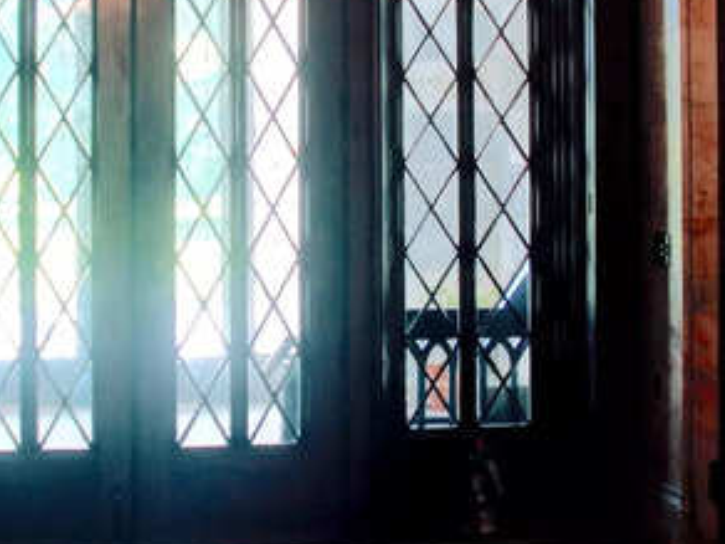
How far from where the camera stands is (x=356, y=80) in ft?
20.1

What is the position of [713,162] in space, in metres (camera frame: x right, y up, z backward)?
(1.36, 0.43, -5.71)

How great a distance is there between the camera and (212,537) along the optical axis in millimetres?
6184

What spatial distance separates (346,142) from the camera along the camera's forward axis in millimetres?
6157

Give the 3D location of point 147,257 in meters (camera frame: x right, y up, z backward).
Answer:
(-0.91, 0.06, -6.04)

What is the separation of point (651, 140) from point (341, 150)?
4.23 feet

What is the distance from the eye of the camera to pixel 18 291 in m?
6.00

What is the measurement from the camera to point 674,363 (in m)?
5.93

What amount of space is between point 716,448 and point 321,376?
162cm

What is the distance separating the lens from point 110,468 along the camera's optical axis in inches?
239

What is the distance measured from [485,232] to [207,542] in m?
1.79

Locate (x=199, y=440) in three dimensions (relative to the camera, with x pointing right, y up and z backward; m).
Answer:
(-0.70, -0.72, -6.19)

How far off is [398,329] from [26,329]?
1.59 metres

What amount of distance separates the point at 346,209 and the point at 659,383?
1.47m

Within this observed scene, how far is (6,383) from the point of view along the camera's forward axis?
6.01 meters

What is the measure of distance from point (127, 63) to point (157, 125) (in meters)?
0.29

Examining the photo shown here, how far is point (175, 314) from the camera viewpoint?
611cm

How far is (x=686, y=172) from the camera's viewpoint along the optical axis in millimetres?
5719
